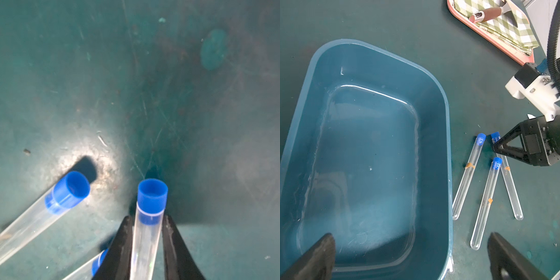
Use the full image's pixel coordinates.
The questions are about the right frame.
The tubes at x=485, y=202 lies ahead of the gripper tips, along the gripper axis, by 16.2 cm.
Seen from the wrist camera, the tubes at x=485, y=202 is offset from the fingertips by 12.8 cm to the right.
